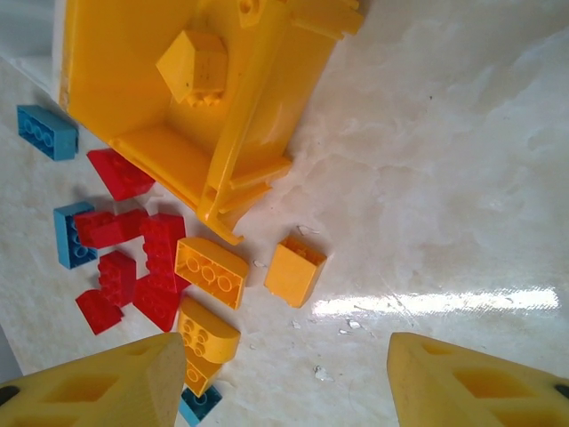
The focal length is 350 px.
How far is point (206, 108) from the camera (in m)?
0.244
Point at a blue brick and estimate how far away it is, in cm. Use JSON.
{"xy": [48, 132], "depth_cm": 32.2}
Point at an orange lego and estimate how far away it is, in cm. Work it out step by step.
Location: (297, 264)
Edge pixels: (282, 297), (305, 244)
Apparent span = sqrt((305 - 282)^2 + (297 - 244)^2) = 58 px
Physical span: about 4.1 cm
Distance from the camera = focal length * physical span / apparent span = 350 * 4.1 / 58 = 24.7 cm
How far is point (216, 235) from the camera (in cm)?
28.0
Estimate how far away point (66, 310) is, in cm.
46.3
